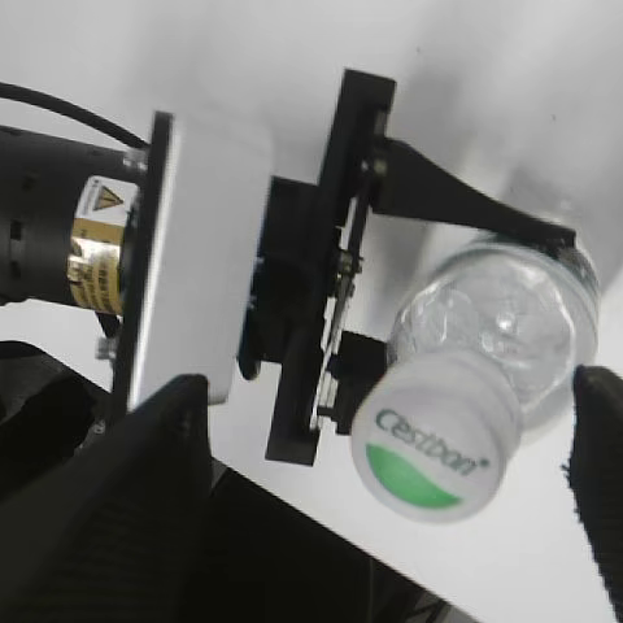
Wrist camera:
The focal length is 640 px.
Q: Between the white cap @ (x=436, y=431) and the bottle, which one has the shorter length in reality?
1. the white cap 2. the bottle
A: 1
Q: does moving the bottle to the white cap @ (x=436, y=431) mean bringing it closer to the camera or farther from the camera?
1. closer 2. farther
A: 1
